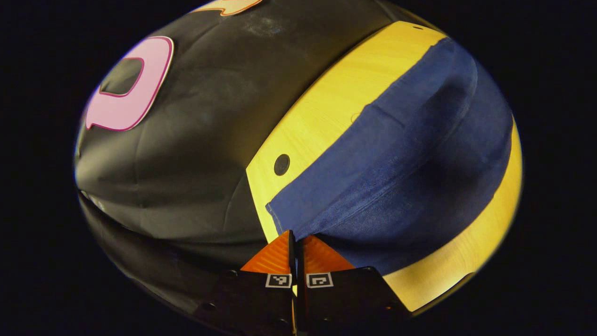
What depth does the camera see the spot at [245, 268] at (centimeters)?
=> 6.6 cm
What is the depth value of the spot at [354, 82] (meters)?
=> 0.150 m
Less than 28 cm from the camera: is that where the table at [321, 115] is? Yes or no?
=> yes
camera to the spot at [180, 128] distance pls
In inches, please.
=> 7.3 in
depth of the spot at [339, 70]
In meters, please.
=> 0.174 m
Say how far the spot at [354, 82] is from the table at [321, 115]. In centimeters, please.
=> 6.7 cm
